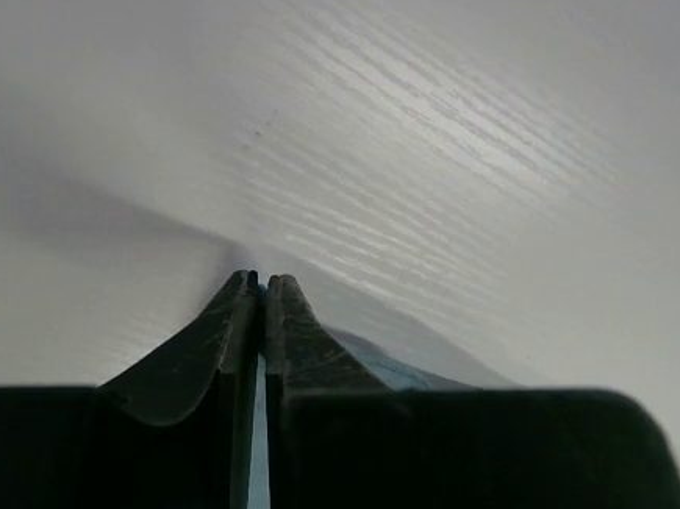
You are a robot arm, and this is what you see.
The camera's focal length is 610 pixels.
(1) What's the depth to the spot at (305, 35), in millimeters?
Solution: 142mm
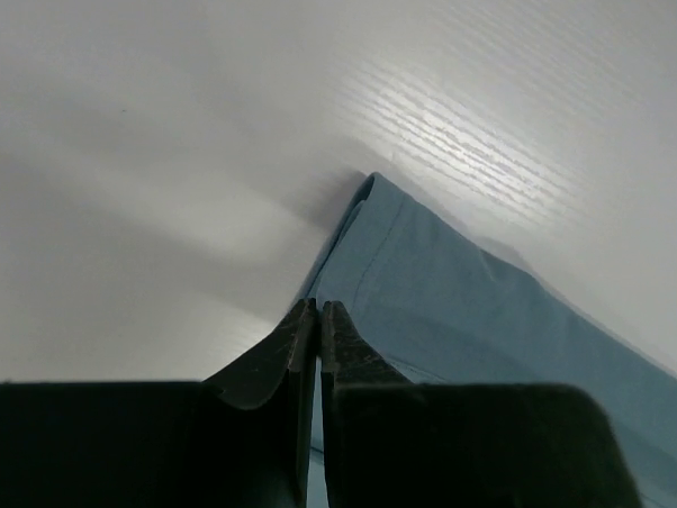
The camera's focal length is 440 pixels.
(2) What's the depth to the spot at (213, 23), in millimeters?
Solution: 181mm
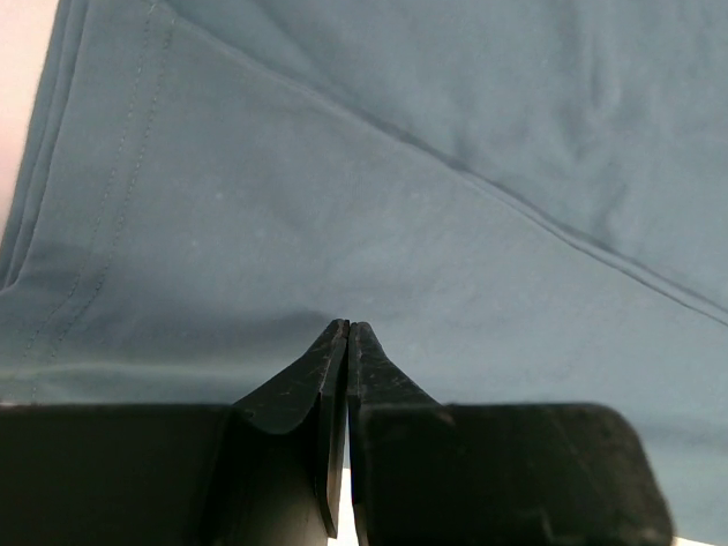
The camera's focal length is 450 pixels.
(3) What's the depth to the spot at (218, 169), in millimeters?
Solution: 154mm
